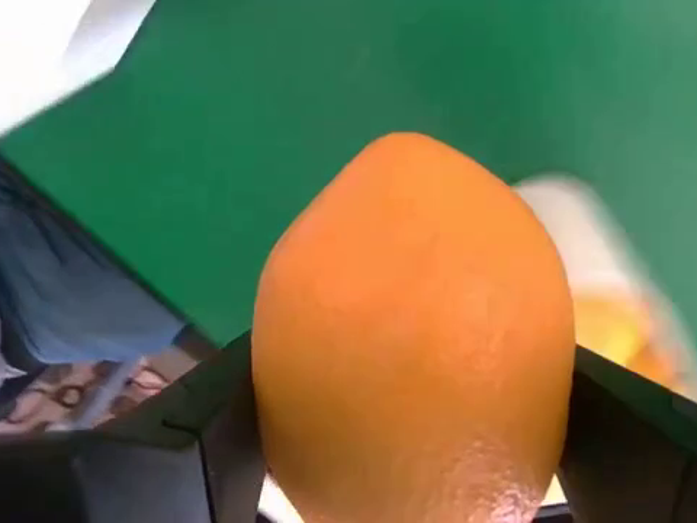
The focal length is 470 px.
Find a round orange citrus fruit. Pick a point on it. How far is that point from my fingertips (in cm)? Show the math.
Where the fingertips would meet: pixel (418, 343), depth ~ 10.9 cm
Round orange citrus fruit: pixel (411, 327), depth ~ 6.8 cm
Ahead = object depth - fingertip depth = 6.8 - 10.9 = -4.1 cm
Right of the fingertips ~ -0.5 cm
Down from the fingertips ~ -0.9 cm
Straight-line distance = sqrt(ahead**2 + right**2 + down**2) = sqrt((-4.1)**2 + (-0.5)**2 + (-0.9)**2) = 4.2 cm
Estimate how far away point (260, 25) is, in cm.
18.0
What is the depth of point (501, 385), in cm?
7.1
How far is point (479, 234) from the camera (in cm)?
7.3
